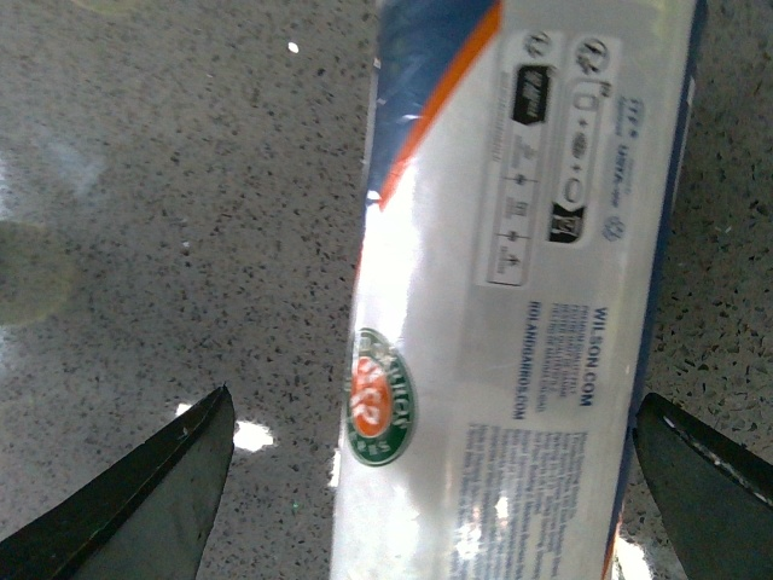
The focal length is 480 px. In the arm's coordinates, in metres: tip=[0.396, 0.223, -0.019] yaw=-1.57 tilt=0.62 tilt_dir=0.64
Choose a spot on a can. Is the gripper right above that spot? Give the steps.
Can: pixel (519, 301)
Spot straight below the gripper: (424, 403)
Offset right in the picture ≈ 0.021 m
Offset up in the picture ≈ 0.022 m
Picture right, in the arm's axes = (cos(yaw), sin(yaw)) = (cos(-1.57), sin(-1.57)) = (0.001, -1.000)
Picture up, in the arm's axes = (-sin(yaw), cos(yaw)) = (1.000, 0.001)
Move = offset right × picture right + offset up × picture up = 0.021 × (0.001, -1.000) + 0.022 × (1.000, 0.001) = (0.022, -0.021) m
New position = tip + move = (0.396, 0.223) + (0.022, -0.021) = (0.418, 0.202) m
Distance to move = √(0.022² + (-0.021)²) = 0.030 m
Lined up (within 0.02 m)? 0.030 ≥ 0.02, so no
